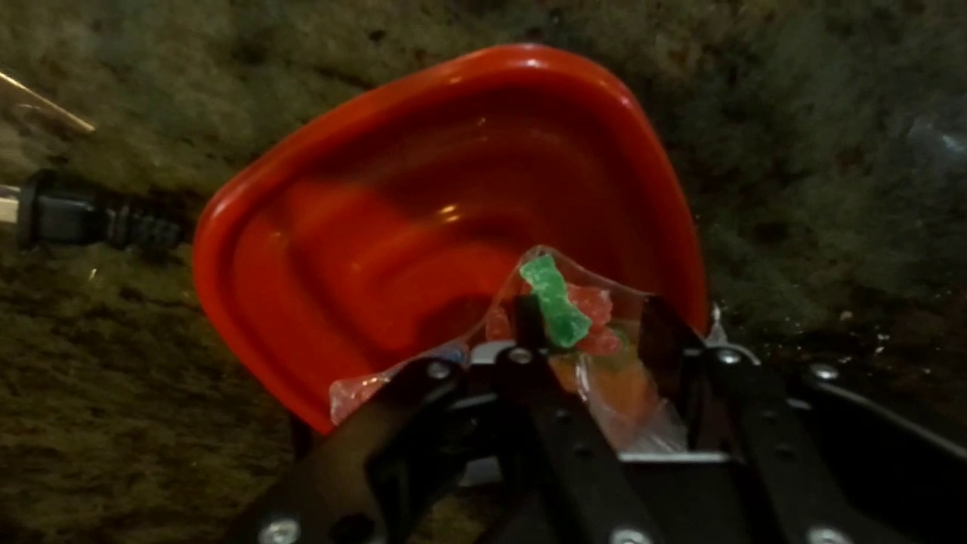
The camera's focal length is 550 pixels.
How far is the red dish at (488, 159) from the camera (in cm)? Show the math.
True size ≈ 14.9 cm
Edges: (199, 296), (672, 169)
Size in pixels = √((672 - 199)² + (296 - 169)²) = 490 px
Distance from the camera = focal length · true size / size in pixels = 550 · 14.9 / 490 = 16.7 cm
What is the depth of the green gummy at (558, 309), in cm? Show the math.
True size ≈ 2.8 cm
Edges: (528, 262), (577, 340)
Size in pixels = √((577 - 528)² + (340 - 262)²) = 92 px
Distance from the camera = focal length · true size / size in pixels = 550 · 2.8 / 92 = 16.7 cm
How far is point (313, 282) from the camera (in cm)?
18.1
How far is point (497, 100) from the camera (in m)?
0.148
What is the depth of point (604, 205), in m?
0.174
